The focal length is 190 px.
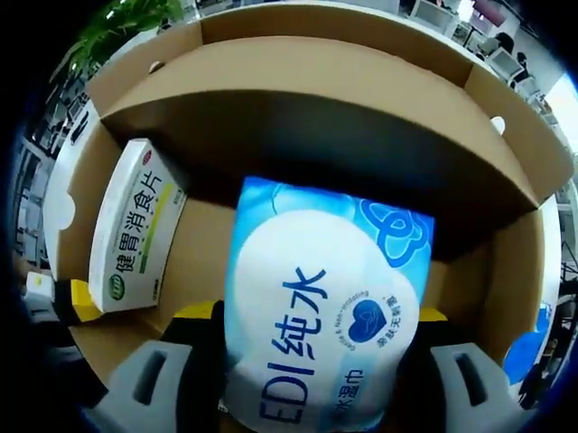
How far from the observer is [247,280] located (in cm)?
6.7

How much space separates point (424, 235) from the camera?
0.249ft

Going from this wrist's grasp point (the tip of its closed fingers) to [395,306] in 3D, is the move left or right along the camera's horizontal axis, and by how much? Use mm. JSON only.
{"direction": "right", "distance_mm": 25}

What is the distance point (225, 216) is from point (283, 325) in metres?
0.095

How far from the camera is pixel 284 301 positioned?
0.064 m

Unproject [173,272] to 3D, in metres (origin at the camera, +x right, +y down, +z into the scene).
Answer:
(-0.103, 0.042, 0.122)

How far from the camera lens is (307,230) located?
71mm

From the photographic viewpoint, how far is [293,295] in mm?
65

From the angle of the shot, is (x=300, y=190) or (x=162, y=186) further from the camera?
(x=162, y=186)

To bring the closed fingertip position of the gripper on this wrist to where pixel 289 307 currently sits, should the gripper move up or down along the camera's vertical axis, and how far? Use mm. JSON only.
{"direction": "up", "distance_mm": 24}

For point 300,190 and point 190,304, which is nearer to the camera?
point 300,190

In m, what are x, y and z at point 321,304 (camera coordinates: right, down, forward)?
(0.007, 0.030, 0.064)

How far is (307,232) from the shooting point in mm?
71

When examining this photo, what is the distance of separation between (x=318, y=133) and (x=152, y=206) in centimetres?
11.6

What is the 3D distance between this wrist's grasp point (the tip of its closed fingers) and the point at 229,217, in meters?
0.086

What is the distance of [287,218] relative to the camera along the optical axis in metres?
0.073

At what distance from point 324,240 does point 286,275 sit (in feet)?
0.062

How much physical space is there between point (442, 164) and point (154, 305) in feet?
0.677

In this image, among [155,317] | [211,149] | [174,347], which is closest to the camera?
[174,347]

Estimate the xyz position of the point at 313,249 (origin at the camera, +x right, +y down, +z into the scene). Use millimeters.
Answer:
(4, 11, 69)

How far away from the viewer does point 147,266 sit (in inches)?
4.05

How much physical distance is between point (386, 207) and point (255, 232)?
57 millimetres

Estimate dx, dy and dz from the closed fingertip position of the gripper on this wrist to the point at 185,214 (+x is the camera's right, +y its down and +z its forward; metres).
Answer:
(-0.106, -0.060, 0.005)

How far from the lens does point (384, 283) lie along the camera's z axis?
0.216ft

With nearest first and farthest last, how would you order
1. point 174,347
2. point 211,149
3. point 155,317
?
point 174,347 < point 211,149 < point 155,317

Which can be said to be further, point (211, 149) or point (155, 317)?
point (155, 317)

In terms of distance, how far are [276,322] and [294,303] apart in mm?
10
